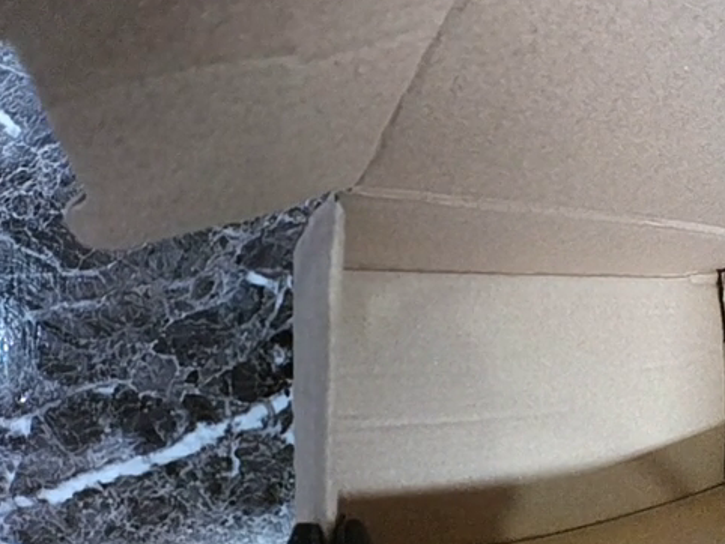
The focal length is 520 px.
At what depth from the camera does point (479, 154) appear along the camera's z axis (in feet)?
0.265

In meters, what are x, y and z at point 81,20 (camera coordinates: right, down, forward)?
(-0.022, -0.021, 0.034)

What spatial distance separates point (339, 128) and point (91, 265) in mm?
124

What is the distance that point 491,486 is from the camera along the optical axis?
14.3cm

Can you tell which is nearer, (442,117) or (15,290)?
(442,117)

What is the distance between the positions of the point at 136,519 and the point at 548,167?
6.01 inches

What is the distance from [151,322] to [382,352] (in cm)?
7.4

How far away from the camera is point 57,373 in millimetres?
142

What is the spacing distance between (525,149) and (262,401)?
4.71 inches

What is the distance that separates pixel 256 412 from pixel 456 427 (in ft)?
0.211

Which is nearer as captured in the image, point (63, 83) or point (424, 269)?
point (63, 83)

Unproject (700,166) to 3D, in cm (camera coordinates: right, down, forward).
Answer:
(6.7, -2.1, 8.6)

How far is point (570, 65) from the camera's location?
0.059m

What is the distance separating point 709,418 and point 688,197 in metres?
0.119

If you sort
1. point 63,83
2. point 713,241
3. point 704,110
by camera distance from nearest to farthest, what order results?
point 63,83
point 704,110
point 713,241

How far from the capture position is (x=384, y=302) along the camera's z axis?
150 millimetres

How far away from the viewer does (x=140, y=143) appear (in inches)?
1.98

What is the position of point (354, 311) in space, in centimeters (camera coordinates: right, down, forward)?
(-0.2, 1.1, 14.9)

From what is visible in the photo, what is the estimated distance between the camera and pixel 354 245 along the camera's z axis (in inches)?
4.96

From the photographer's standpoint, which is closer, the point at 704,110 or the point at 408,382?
the point at 704,110

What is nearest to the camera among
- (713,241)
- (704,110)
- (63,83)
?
(63,83)

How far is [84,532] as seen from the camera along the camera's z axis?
13.4 cm

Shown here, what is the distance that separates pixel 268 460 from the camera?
0.160m
